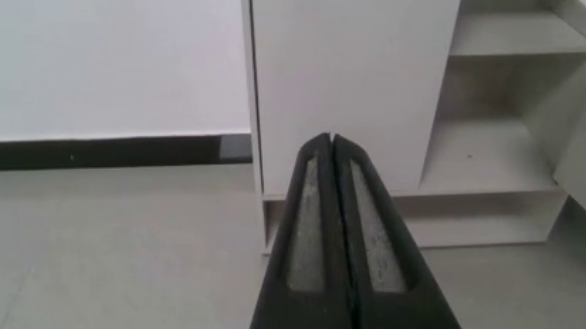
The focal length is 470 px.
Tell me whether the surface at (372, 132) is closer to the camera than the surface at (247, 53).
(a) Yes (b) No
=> (b)
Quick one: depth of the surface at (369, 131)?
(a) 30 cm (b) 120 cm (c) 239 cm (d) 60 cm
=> (d)
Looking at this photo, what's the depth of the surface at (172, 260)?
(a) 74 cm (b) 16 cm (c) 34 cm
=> (a)
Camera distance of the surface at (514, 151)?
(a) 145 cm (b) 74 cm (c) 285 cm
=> (b)
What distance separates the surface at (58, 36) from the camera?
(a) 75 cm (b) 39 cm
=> (a)
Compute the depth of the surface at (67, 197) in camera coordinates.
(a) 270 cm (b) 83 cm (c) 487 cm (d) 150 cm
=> (b)
